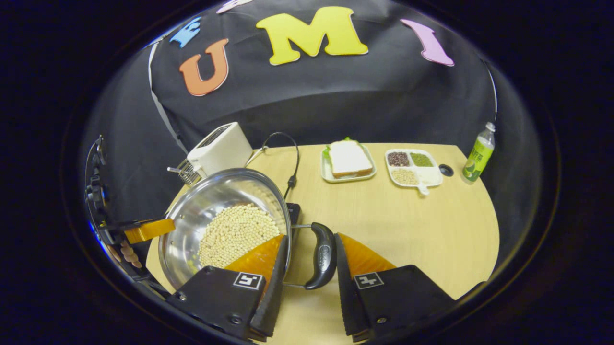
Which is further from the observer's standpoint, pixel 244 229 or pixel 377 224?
pixel 377 224

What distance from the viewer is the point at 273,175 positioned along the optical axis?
0.473 meters

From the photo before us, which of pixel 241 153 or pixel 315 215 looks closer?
pixel 315 215

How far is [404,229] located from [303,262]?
215mm

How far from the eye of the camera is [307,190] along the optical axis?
1.309 feet

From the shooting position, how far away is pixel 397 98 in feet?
1.436

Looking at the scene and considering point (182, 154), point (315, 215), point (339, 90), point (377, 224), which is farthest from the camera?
point (182, 154)

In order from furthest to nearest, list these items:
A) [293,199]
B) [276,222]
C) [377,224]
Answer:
[293,199] > [377,224] > [276,222]

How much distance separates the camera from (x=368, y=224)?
29.1 cm

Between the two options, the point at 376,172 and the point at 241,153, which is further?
the point at 241,153

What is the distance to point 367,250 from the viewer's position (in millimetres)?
99

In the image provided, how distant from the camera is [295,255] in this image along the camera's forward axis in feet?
0.871

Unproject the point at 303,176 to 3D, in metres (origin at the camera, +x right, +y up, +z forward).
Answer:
(-0.014, -0.001, 0.444)

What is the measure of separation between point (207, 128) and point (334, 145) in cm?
62.5

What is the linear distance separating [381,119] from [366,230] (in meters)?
0.478

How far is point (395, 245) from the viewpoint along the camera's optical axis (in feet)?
0.784

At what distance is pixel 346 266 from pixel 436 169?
0.427 metres

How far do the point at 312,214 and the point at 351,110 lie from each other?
1.464 feet

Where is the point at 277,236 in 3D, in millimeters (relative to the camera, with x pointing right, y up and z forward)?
(-30, -66, 134)

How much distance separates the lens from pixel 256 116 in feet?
1.911

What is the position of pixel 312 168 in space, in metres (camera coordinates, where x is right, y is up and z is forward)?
(0.014, 0.023, 0.457)

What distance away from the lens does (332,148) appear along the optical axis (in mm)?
449

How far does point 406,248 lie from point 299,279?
0.701 feet
